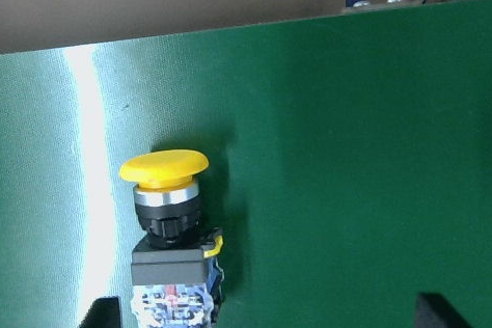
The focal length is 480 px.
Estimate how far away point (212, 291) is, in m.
0.214
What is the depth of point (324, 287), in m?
0.228
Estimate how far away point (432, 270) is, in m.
0.219
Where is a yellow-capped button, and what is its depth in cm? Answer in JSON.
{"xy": [161, 170], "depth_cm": 20.6}
